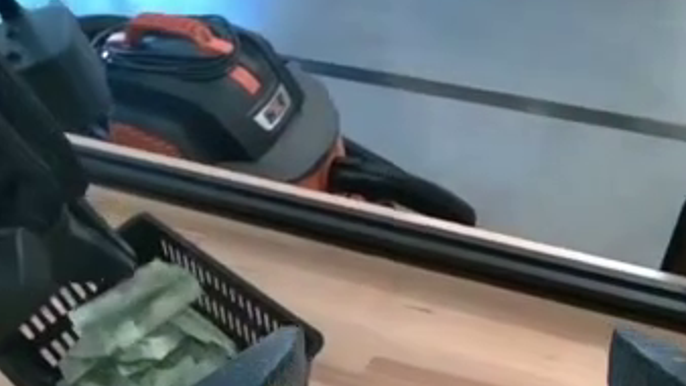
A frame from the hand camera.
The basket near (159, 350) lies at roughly 36.3 centimeters from the camera.
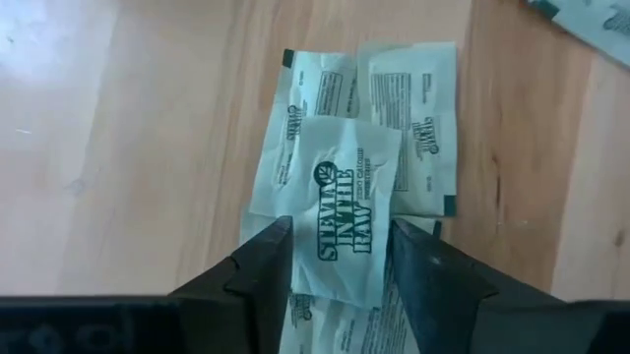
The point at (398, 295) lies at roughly 10.9 centimeters from the camera.
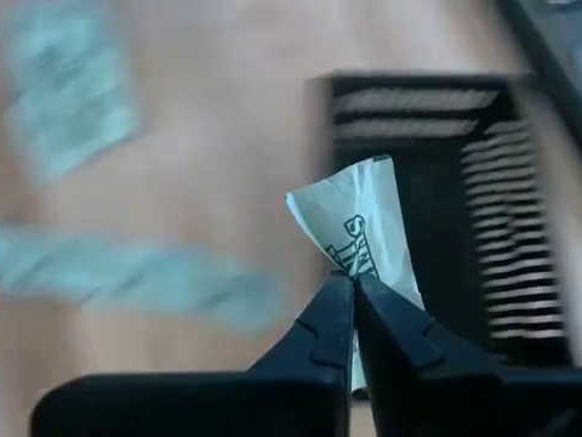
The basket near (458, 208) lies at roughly 23.1 centimeters from the camera.
